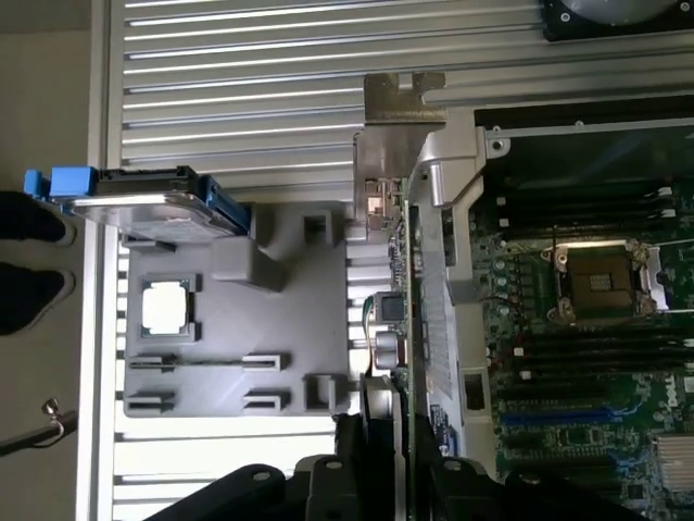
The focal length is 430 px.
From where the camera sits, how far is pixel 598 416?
1.207 feet

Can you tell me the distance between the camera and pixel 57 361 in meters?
1.238

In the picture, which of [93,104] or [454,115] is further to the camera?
[93,104]

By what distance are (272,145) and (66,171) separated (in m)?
0.209

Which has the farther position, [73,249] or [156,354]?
[73,249]

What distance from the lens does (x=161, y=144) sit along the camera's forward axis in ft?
1.507

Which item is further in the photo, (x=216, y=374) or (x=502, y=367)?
(x=216, y=374)

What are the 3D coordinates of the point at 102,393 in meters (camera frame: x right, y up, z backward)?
(-0.245, -0.133, -0.423)

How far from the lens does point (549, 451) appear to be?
37.2 cm

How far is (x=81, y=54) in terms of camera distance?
133.1cm

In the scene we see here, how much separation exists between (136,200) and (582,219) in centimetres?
37.8

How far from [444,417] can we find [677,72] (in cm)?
43.0

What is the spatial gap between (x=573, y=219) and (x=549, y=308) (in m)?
0.087

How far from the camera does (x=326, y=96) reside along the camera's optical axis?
45.4cm

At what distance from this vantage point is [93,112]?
1.533 feet

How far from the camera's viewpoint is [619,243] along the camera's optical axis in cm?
39.3

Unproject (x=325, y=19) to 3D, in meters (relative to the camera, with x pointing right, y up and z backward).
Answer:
(-0.024, 0.265, -0.470)
